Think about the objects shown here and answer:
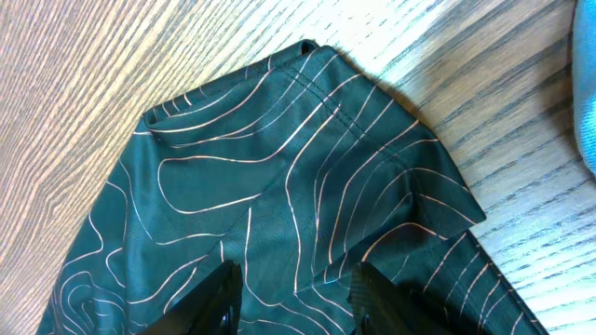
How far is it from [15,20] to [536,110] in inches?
11.13

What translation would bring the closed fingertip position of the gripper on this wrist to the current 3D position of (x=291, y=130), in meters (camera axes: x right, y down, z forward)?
(-0.001, -0.051, 0.044)

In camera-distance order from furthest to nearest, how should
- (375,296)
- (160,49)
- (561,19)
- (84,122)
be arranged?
(84,122) → (160,49) → (561,19) → (375,296)

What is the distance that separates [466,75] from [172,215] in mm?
169

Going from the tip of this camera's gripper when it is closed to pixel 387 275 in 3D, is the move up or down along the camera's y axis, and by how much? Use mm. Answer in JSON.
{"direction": "down", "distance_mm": 19}

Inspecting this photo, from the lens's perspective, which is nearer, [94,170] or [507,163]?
[507,163]

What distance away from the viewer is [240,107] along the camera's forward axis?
0.144 meters

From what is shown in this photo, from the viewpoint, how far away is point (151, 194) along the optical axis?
18.4 cm

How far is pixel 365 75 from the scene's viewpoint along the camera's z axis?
0.127 metres

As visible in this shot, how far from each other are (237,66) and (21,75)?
0.165 meters

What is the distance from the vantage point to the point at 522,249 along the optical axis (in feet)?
0.416

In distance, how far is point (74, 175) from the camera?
0.701 ft

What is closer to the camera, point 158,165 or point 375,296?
point 375,296

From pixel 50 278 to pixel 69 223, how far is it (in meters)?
0.081

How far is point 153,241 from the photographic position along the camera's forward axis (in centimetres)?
19.7

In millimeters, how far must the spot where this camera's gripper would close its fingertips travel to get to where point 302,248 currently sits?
62

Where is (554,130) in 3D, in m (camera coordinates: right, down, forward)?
(0.096, -0.013, 0.110)

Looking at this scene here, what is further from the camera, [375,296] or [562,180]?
[562,180]

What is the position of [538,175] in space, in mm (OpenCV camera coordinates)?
(95, 4, 116)

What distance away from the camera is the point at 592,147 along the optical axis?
0.303 ft

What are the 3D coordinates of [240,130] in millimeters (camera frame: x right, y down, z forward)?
(-27, -17, 149)

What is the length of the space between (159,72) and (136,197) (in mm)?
79

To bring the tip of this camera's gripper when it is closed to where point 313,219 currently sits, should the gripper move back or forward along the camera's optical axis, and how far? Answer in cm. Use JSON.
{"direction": "forward", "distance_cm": 5.4}

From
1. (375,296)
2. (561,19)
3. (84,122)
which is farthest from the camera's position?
(84,122)

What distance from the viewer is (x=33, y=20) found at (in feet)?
0.595

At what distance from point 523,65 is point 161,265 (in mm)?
222

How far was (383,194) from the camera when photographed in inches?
5.24
